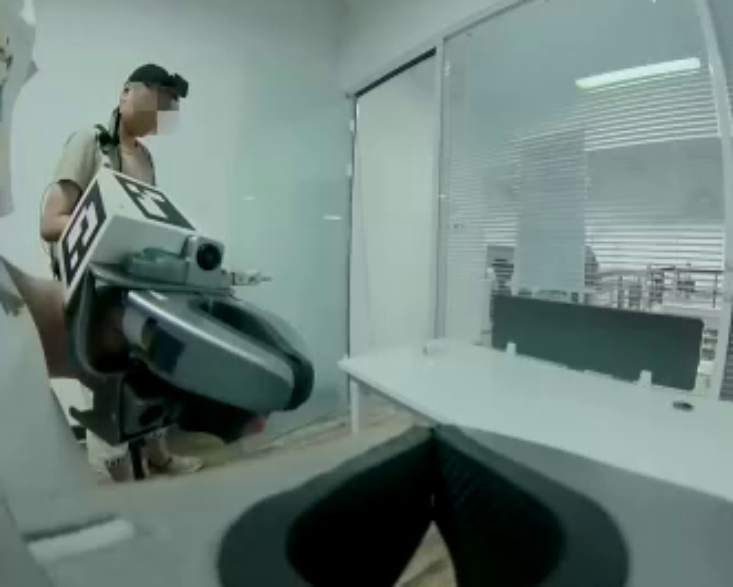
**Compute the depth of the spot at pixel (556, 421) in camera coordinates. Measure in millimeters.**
About 729 mm

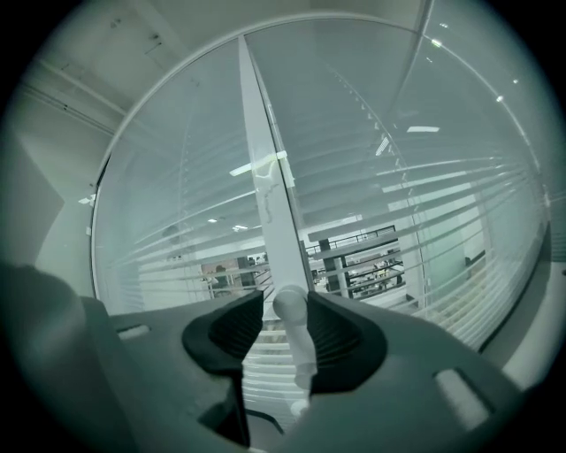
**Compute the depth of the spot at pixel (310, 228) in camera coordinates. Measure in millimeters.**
About 149 mm

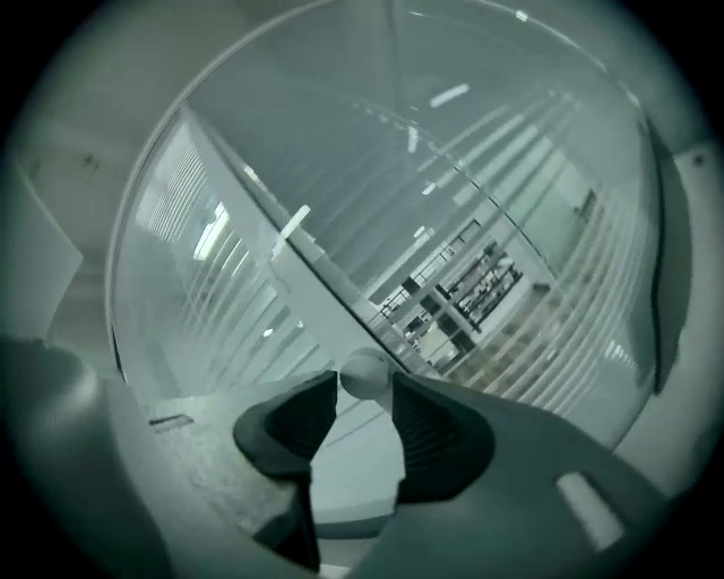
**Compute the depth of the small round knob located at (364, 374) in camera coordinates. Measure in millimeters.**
About 105 mm

